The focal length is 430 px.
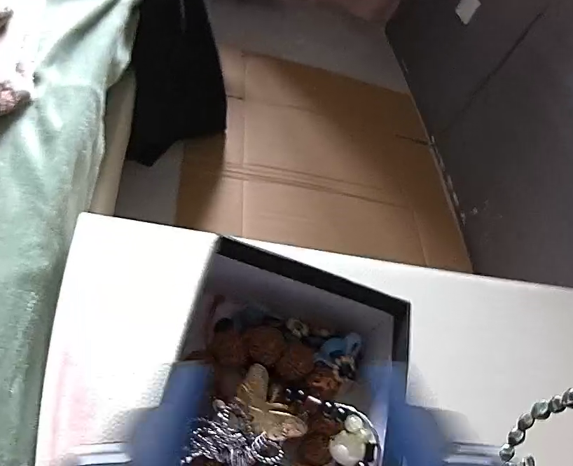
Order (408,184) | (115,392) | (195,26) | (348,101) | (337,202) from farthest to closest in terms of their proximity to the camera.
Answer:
(348,101) → (408,184) → (337,202) → (195,26) → (115,392)

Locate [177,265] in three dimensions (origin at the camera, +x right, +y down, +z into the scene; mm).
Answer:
(-62, 18, 242)

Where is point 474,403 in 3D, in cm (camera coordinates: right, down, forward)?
(12.9, 11.4, 25.7)

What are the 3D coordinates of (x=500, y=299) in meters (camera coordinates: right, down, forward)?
(0.174, 0.052, 0.317)

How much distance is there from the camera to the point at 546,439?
25.6cm

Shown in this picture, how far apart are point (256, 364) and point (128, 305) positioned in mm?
77

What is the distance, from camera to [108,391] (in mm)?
189

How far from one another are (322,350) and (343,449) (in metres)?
0.05

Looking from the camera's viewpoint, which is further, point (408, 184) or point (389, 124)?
point (389, 124)

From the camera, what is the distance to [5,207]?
0.737 ft

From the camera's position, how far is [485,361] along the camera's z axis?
0.28 meters

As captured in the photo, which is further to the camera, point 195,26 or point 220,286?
point 195,26

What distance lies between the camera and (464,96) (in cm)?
107.4

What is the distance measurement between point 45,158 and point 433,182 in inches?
40.04

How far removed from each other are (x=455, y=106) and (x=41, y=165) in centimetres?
111.1

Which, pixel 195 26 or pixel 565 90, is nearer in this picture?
pixel 195 26

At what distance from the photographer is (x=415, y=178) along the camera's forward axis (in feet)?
3.57

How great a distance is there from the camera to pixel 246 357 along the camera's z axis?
0.660 feet

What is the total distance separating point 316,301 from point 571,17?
37.20 inches

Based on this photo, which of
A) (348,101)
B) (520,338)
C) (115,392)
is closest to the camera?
(115,392)

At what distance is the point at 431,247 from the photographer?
3.166 ft

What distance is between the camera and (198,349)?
0.655ft

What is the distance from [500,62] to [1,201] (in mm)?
1093
